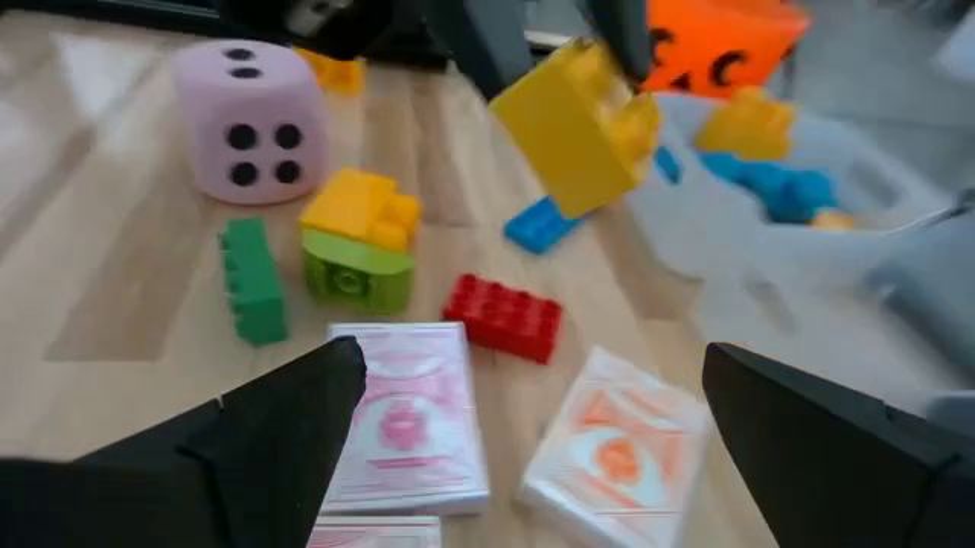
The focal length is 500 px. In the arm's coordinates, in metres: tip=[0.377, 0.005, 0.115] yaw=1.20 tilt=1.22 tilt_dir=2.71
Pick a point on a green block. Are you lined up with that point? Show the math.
Green block: pixel (252, 280)
Where the gripper would land if lowered vertically: below the picture
Gap right in the picture ≈ -0.109 m
Gap up in the picture ≈ 0.108 m
Picture right, in the arm's axes = (cos(yaw), sin(yaw)) = (cos(1.20), sin(1.20)) = (0.362, 0.932)
Picture up, in the arm's axes = (-sin(yaw), cos(yaw)) = (-0.932, 0.362)
Move = gap right × picture right + gap up × picture up = -0.109 × (0.362, 0.932) + 0.108 × (-0.932, 0.362) = (-0.140, -0.062) m
Target = tip + move = (0.377, 0.005) + (-0.140, -0.062) = (0.237, -0.057) m
Length of the move = √((-0.140)² + (-0.062)²) = 0.153 m
Lined up (within 0.02 m)? 0.153 ≥ 0.02, so no
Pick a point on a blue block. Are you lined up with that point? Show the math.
Blue block: pixel (537, 229)
Where the gripper would land if lowered vertically: below the picture
Gap right in the picture ≈ 0.044 m
Gap up in the picture ≈ 0.216 m
Picture right, in the arm's axes = (cos(yaw), sin(yaw)) = (cos(1.20), sin(1.20)) = (0.362, 0.932)
Picture up, in the arm's axes = (-sin(yaw), cos(yaw)) = (-0.932, 0.362)
Move = gap right × picture right + gap up × picture up = 0.044 × (0.362, 0.932) + 0.216 × (-0.932, 0.362) = (-0.185, 0.119) m
Target = tip + move = (0.377, 0.005) + (-0.185, 0.119) = (0.192, 0.124) m
Length of the move = √((-0.185)² + 0.119²) = 0.220 m
Lined up (within 0.02 m)? 0.220 ≥ 0.02, so no
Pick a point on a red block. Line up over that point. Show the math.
Red block: pixel (509, 318)
Where the gripper would land if lowered vertically: below the picture
Gap right in the picture ≈ 0.019 m
Gap up in the picture ≈ 0.117 m
Picture right, in the arm's axes = (cos(yaw), sin(yaw)) = (cos(1.20), sin(1.20)) = (0.362, 0.932)
Picture up, in the arm's axes = (-sin(yaw), cos(yaw)) = (-0.932, 0.362)
Move = gap right × picture right + gap up × picture up = 0.019 × (0.362, 0.932) + 0.117 × (-0.932, 0.362) = (-0.102, 0.060) m
Target = tip + move = (0.377, 0.005) + (-0.102, 0.060) = (0.275, 0.065) m
Length of the move = √((-0.102)² + 0.060²) = 0.118 m
Lined up before the move (within 0.02 m)? 0.118 ≥ 0.02, so no
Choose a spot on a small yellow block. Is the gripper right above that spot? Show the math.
Small yellow block: pixel (357, 210)
Where the gripper would land if lowered vertically: below the picture
Gap right in the picture ≈ -0.073 m
Gap up in the picture ≈ 0.172 m
Picture right, in the arm's axes = (cos(yaw), sin(yaw)) = (cos(1.20), sin(1.20)) = (0.362, 0.932)
Picture up, in the arm's axes = (-sin(yaw), cos(yaw)) = (-0.932, 0.362)
Move = gap right × picture right + gap up × picture up = -0.073 × (0.362, 0.932) + 0.172 × (-0.932, 0.362) = (-0.187, -0.006) m
Target = tip + move = (0.377, 0.005) + (-0.187, -0.006) = (0.190, -0.001) m
Length of the move = √((-0.187)² + (-0.006)²) = 0.187 m
Lined up (within 0.02 m)? 0.187 ≥ 0.02, so no
